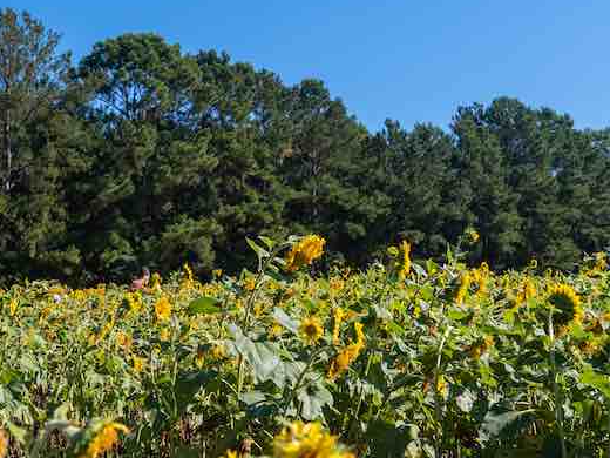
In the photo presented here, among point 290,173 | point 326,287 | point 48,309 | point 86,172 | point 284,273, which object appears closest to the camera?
point 284,273

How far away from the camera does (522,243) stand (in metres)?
47.4

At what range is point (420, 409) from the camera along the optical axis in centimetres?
282

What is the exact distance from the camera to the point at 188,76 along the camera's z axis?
1662 inches

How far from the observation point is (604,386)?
2219 mm

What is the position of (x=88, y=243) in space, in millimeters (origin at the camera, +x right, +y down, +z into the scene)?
(-9117, 615, 36035)

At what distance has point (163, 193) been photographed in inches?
1477

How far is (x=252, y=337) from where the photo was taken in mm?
2811

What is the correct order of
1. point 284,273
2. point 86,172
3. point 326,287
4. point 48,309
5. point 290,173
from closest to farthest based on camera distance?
1. point 284,273
2. point 48,309
3. point 326,287
4. point 86,172
5. point 290,173

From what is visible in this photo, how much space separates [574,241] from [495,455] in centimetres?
4969

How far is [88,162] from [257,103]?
11873 mm

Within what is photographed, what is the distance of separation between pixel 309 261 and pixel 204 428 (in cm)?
93

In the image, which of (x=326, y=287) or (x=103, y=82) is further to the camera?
(x=103, y=82)

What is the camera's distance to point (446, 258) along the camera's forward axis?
3.45m

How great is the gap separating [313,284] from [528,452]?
14.2ft

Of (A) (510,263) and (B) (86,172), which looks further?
(A) (510,263)

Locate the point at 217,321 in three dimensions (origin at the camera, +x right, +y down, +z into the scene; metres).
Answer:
(-0.52, 0.55, 5.15)

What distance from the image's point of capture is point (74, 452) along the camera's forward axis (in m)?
1.28

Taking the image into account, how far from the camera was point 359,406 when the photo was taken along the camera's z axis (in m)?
3.09

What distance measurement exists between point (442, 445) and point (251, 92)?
43.3 meters

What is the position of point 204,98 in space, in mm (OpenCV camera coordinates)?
(-4899, -6312, 42097)

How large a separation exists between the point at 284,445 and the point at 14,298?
5961 mm

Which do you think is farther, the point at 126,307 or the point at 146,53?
the point at 146,53
